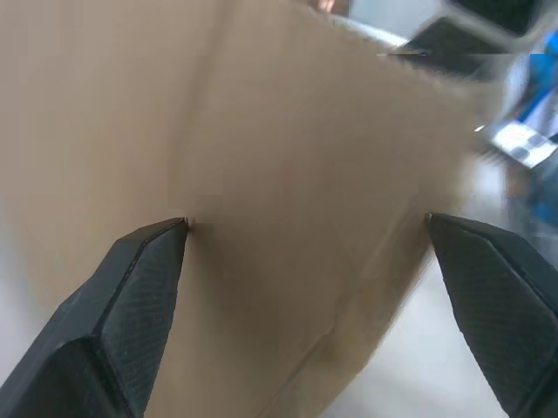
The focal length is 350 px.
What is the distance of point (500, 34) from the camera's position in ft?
0.461

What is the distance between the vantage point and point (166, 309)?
0.265 feet

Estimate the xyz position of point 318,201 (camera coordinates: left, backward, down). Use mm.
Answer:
(-9, -83, -2)

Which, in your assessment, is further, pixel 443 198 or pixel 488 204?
pixel 488 204

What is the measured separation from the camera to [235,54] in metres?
0.087

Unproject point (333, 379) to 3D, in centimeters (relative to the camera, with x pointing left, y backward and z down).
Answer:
(-1.6, -10.1, 5.0)

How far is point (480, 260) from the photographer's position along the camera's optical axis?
0.247 feet

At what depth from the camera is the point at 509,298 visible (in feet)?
0.219

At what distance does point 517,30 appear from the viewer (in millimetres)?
139

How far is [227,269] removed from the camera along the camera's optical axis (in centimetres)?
9.5

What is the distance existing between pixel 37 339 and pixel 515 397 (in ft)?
0.286

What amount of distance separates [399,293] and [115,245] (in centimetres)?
7.3

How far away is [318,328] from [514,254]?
0.048 metres

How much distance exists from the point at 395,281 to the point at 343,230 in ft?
0.074

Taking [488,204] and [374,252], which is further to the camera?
[488,204]

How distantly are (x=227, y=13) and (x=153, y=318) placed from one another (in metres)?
0.077

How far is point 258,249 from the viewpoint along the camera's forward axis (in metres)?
0.091

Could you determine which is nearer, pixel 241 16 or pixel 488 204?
pixel 241 16

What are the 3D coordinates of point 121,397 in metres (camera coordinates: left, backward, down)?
(0.029, -0.061, 0.034)

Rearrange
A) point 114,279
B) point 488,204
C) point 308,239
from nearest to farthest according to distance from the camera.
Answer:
1. point 114,279
2. point 308,239
3. point 488,204

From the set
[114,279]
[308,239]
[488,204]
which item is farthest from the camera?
[488,204]

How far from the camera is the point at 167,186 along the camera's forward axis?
102mm

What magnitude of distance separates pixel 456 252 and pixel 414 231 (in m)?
0.011
